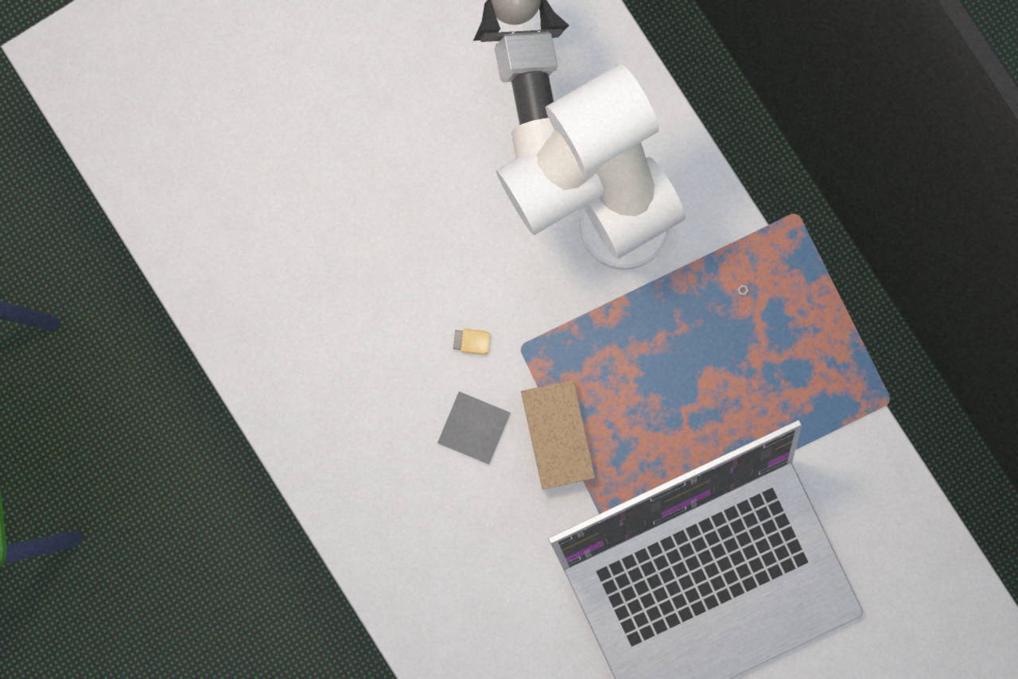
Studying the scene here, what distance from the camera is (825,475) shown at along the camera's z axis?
7.087ft

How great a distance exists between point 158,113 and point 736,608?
3.393 ft

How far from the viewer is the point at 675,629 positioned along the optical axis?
2.13 m

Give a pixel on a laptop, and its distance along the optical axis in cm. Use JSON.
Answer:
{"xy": [709, 568], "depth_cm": 213.9}

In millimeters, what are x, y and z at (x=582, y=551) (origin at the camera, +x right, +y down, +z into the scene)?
(95, 275, 2071)

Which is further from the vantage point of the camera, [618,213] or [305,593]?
[305,593]

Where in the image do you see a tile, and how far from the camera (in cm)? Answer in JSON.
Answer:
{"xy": [474, 428], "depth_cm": 216.0}

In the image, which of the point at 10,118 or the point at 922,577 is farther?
the point at 10,118

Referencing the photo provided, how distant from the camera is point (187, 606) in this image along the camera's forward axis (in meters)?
2.78

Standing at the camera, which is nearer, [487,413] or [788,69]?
[487,413]

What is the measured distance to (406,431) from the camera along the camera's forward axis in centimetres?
216.4

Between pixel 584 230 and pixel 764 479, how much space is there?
414 millimetres

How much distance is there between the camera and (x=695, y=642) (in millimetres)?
2134

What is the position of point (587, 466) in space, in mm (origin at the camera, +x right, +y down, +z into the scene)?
(104, 169, 2128)

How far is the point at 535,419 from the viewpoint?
2132 mm

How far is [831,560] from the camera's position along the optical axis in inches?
84.29

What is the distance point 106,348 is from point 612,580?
44.16 inches

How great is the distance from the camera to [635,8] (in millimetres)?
2845

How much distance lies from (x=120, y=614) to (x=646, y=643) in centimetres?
107.6
